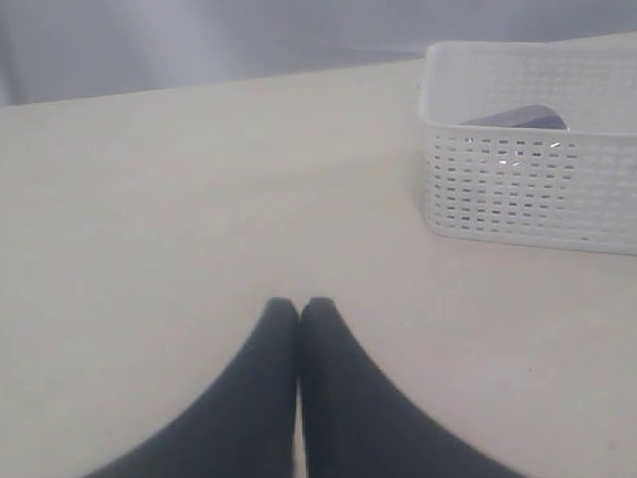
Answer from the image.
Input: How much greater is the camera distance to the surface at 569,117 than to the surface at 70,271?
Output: 6.9 centimetres more distance.
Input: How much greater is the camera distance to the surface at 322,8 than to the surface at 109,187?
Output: 23.8 centimetres more distance.
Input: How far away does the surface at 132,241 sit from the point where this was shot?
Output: Roughly 44.2 centimetres.
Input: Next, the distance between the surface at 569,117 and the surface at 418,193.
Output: Estimated: 13.5 centimetres.
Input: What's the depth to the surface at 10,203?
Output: The depth is 48.5 centimetres.
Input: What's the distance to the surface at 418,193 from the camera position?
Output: The depth is 47.6 centimetres.
